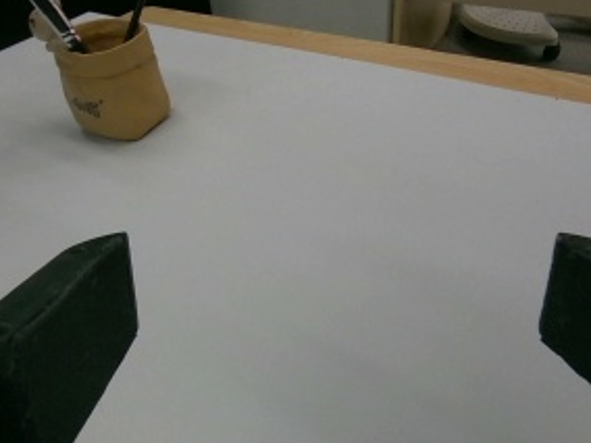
1. The point at [92, 23] closer than the point at [469, 225]?
no
2. The point at [163, 381] closer than the point at [13, 28]?
yes
3. The point at [257, 435] closer than the point at [446, 15]?
yes
